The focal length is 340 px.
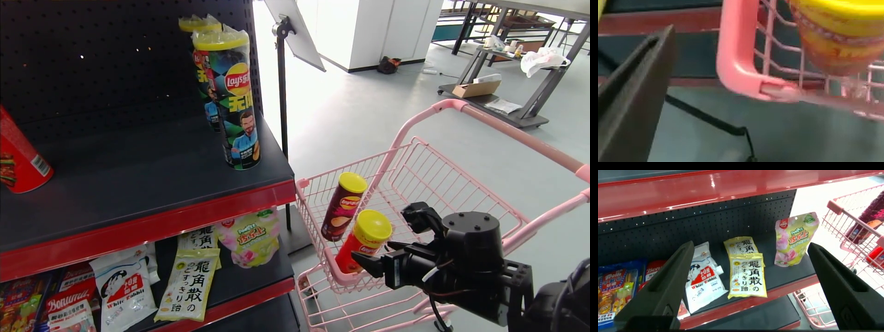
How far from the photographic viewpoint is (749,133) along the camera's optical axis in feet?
3.165

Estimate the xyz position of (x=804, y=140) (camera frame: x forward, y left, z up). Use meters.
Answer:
(0.901, -0.168, -0.154)

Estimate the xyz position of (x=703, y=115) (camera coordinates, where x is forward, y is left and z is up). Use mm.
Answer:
(1017, 105, -96)

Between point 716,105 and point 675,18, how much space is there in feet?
1.761

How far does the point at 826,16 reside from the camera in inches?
3.85

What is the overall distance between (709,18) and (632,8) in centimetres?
12.4

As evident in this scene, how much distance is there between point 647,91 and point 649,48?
0.017 metres

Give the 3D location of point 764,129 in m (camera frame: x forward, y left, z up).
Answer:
(0.950, -0.065, -0.129)

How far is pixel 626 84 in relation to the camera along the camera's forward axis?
97 mm

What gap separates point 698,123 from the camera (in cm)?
103.0

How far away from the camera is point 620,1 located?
0.529 m

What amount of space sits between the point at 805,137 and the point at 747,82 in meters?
0.740

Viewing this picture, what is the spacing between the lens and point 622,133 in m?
0.085

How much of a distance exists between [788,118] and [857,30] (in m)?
0.830

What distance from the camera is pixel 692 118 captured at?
1.038 metres

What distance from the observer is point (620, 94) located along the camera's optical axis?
0.094 m

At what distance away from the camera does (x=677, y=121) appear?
1060 millimetres

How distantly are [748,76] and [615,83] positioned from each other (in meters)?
0.105
